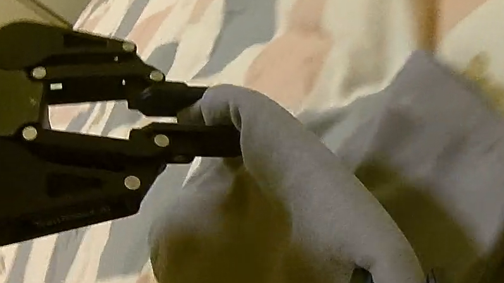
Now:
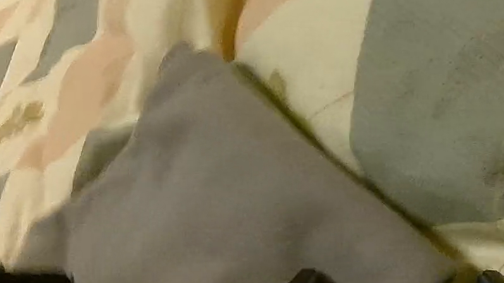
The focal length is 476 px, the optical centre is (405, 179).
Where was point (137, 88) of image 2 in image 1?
[337, 75]
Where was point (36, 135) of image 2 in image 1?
hidden
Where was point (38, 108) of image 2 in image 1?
hidden
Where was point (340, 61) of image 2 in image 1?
out of view
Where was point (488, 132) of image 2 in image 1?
out of view
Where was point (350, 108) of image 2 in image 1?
out of view
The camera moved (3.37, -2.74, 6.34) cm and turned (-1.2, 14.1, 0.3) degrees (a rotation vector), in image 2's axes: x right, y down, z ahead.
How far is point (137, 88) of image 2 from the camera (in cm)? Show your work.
In image 1: (337, 75)
Lens distortion: too large to triangulate
Depth by eye ≈ 25.9 cm
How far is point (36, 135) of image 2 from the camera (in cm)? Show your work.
In image 1: hidden, so can't triangulate
Depth by eye ≈ 31.4 cm
